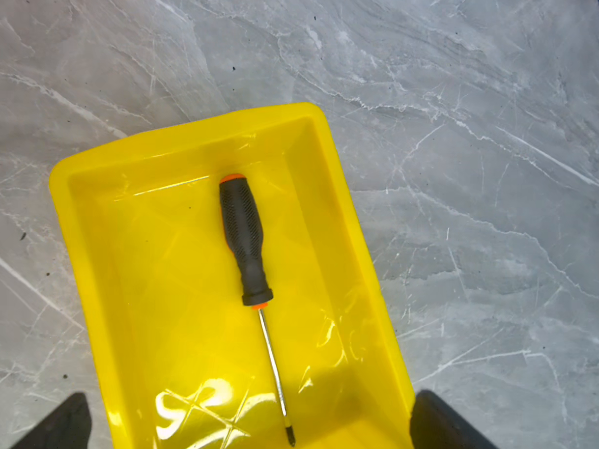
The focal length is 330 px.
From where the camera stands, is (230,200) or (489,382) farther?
(489,382)

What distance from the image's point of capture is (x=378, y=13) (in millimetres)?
359

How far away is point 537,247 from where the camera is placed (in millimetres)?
370

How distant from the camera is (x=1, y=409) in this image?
8.18 inches

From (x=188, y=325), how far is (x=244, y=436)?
0.299ft

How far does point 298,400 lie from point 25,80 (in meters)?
0.33

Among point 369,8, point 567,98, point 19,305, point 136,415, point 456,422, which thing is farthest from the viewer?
point 567,98

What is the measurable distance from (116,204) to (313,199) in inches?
6.15

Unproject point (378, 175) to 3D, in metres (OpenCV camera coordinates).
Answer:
(0.072, -0.044, 0.329)

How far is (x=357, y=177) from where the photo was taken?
0.32 m

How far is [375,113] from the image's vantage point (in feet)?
1.11

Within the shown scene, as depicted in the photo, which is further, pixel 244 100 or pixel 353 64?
pixel 353 64

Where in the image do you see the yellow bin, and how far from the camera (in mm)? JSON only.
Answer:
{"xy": [72, 224], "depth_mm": 175}

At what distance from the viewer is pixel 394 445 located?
0.23 metres

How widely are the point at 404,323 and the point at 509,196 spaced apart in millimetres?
173

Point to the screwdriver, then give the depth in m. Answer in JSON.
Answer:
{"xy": [242, 238], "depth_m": 0.247}

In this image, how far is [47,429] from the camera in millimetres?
69

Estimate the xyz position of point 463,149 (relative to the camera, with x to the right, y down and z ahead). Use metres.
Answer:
(0.164, -0.072, 0.363)

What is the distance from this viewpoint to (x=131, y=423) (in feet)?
0.58
